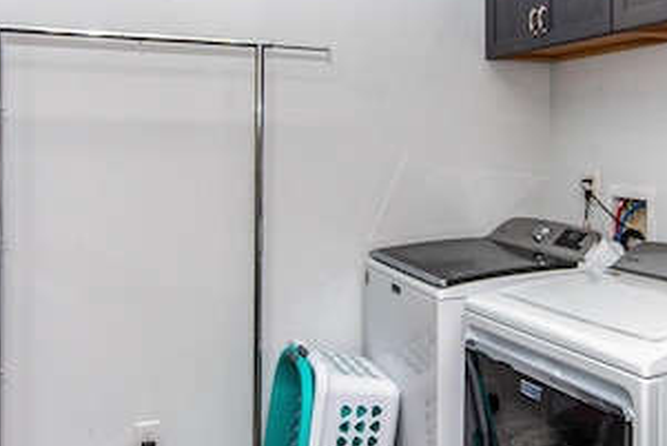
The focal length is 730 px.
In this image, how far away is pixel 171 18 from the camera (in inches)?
95.6

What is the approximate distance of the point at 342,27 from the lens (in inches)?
102

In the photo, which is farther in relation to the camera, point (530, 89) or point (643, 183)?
point (530, 89)

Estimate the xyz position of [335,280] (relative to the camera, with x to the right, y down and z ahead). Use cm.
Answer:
(2, 20, 267)

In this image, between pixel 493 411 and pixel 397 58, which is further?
pixel 397 58

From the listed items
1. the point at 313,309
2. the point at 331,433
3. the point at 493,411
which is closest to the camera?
the point at 493,411

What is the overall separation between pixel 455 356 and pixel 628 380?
719mm

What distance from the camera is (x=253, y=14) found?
2501mm

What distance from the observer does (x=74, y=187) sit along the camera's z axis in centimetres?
240

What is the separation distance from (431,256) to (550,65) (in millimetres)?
1046

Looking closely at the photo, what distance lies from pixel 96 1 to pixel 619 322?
183 cm

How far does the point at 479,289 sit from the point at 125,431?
1.24 m

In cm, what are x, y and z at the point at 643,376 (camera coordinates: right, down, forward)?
(60, 29, 136)

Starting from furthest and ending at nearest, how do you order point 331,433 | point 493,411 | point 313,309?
point 313,309 > point 331,433 > point 493,411

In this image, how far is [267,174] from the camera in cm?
256

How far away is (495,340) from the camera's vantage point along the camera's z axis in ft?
6.09

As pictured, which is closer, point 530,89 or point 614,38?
point 614,38

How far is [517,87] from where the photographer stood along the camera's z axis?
9.30 feet

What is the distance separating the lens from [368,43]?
2.63m

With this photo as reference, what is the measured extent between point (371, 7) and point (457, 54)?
0.39 meters

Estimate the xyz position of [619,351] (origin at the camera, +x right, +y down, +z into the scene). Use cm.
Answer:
(57, 26, 142)

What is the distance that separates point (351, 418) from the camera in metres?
2.26

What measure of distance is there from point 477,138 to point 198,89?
106 centimetres
